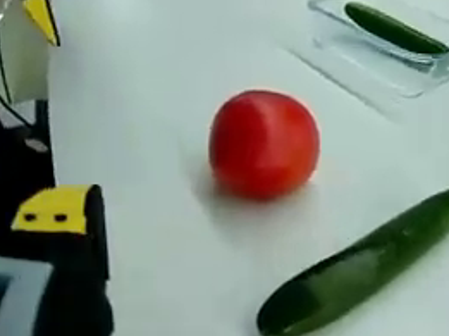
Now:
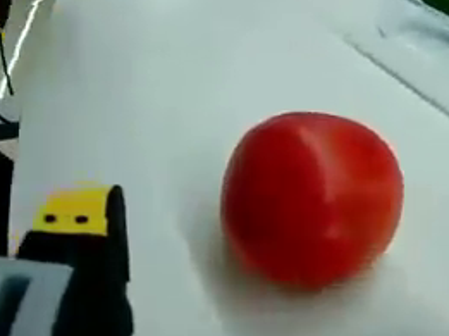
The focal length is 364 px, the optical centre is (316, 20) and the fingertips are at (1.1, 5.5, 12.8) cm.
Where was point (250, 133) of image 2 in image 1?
[226, 106]
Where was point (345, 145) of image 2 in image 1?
[285, 112]
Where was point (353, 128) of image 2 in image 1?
[290, 102]
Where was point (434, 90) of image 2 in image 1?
[356, 85]
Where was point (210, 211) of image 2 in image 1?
[200, 158]
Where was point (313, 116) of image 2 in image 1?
[265, 93]
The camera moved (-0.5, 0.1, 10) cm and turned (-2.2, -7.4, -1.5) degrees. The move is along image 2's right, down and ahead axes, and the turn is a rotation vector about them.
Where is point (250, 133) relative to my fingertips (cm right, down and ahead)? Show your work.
Same point in image 1: (226, 106)
Lens distortion: small
Without the rotation = (226, 106) rotated by (2.2, 7.4, 1.5) degrees = (273, 88)
Disparity in y = 88 − 133 = -45 px
Pixels from centre = 88 − 20 = 68 px
Depth = (focal length × move down − pixels from centre × move ahead) ÷ disparity = (364 × 0.1 − 68 × 10) ÷ (-45) = (36.4 − 680) ÷ (-45) = -643.6 ÷ (-45) = 14.3 cm
Right of the camera ≈ -2.7 cm
Down from the camera ≈ 4.7 cm
From the fingertips = (right, down, depth) − fingertips = (-2.7, 4.7, 14.3) − (1.1, 5.5, 12.8) = (-3.8, -0.8, 1.5) cm
Is that point where the fingertips would close? no
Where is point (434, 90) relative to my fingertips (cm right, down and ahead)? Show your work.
Same point in image 1: (356, 85)
Lens distortion: too large to triangulate
Depth by eye ≈ 27.8 cm
Right of the camera ≈ 9.4 cm
Down from the camera ≈ 5.6 cm
From the fingertips = (right, down, depth) − fingertips = (9.4, 5.6, 27.8) − (1.1, 5.5, 12.8) = (8.3, 0.1, 15.0) cm
Is that point where the fingertips would close? no
